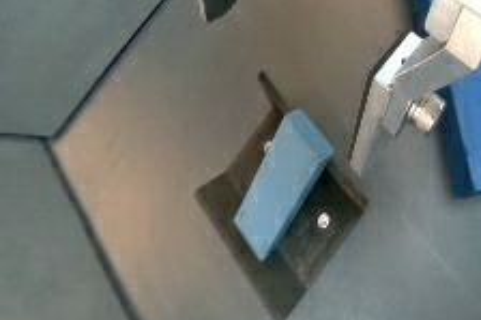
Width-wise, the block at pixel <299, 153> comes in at 43 millimeters.
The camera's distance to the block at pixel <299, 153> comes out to 260 millimeters.
